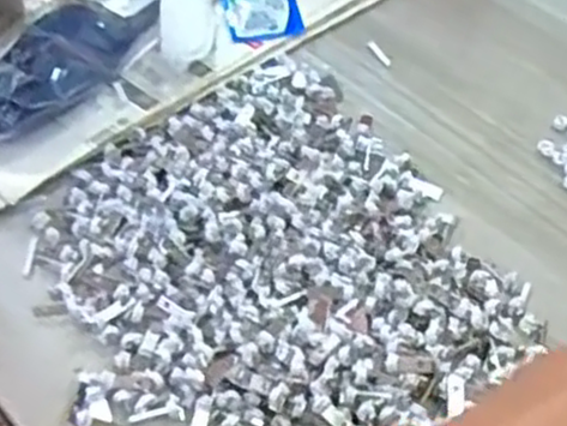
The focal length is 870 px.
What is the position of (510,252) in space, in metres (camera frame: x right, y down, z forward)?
(0.113, 0.020, 0.427)

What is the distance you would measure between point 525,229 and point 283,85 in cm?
16.0

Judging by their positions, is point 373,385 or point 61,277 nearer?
point 373,385

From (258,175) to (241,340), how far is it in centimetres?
9.7

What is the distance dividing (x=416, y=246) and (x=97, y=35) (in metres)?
0.230

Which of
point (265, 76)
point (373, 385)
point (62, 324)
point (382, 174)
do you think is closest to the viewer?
point (373, 385)

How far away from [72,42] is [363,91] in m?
0.167

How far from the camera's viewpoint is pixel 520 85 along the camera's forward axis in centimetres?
50.0

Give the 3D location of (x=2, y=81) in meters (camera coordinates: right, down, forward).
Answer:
(-0.142, -0.067, 0.455)

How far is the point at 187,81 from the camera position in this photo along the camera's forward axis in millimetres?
498

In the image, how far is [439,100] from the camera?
0.496m

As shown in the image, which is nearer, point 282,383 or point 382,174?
point 282,383

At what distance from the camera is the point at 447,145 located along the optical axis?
0.474 meters

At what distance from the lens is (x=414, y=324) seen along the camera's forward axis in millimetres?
389

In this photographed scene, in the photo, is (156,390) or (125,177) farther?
(125,177)

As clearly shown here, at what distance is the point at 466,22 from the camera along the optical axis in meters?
0.536

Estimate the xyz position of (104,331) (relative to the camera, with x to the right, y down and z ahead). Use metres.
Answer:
(-0.081, 0.054, 0.406)

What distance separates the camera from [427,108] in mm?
492

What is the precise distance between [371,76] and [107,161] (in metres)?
0.158

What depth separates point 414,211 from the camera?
44.1 cm

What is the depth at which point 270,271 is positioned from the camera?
0.413 metres

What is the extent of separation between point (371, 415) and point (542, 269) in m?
0.118

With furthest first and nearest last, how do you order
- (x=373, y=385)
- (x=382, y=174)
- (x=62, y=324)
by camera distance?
(x=382, y=174) → (x=62, y=324) → (x=373, y=385)
